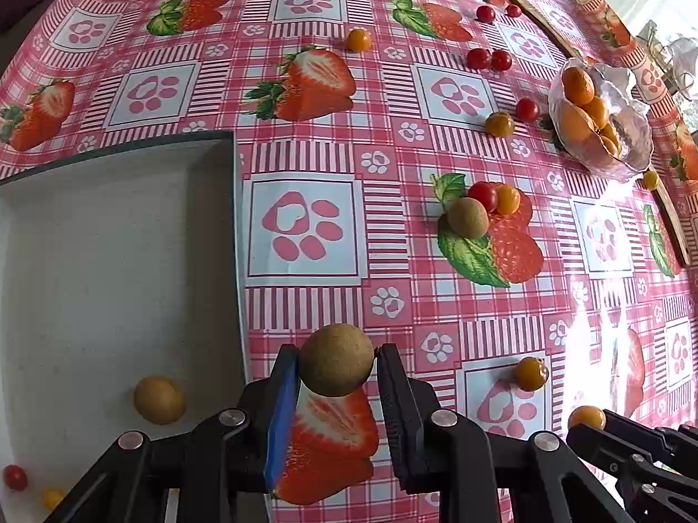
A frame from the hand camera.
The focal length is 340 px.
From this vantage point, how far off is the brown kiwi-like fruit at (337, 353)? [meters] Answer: Roughly 0.107 m.
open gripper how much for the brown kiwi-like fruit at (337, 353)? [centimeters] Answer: Roughly 2.5 cm.
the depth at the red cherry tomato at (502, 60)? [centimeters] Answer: Roughly 25.5 cm.
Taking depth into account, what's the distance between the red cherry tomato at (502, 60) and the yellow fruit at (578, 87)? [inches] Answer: Roughly 3.1 in.
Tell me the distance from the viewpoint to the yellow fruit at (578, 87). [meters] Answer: Roughly 0.218 m.
